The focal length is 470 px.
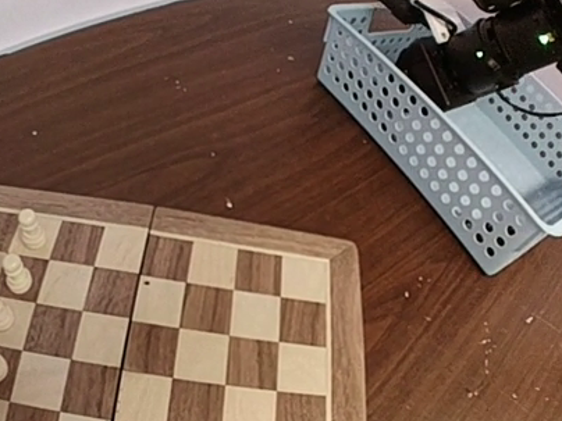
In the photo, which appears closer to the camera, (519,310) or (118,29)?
(519,310)

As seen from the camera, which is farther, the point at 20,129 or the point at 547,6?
the point at 20,129

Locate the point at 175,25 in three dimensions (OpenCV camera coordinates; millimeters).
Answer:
(-116, -212, 497)

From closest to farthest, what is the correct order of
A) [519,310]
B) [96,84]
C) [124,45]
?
[519,310]
[96,84]
[124,45]

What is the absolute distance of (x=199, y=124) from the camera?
0.40m

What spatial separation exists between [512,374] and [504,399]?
0.081 feet

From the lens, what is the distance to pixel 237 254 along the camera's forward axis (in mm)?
299

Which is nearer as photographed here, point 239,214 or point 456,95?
point 239,214

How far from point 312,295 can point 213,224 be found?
0.08m

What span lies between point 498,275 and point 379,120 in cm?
17.7

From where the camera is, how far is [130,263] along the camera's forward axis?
0.907 feet

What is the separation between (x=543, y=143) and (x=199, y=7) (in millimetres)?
432

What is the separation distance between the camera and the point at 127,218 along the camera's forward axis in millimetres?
296

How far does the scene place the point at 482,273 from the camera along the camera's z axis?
1.241 feet

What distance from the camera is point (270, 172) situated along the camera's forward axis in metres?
0.39

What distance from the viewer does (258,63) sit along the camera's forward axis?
1.584 ft

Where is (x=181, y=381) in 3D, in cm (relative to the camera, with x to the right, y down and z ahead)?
(-5.4, 9.3, 24.0)

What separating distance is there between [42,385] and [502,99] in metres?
0.52

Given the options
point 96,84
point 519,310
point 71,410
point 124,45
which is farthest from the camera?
point 124,45

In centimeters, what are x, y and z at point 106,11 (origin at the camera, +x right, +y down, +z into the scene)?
(-20.5, -24.4, 50.5)

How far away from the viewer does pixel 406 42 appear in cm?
52.3

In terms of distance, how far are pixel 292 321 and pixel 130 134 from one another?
0.21m

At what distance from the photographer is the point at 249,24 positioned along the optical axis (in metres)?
0.53
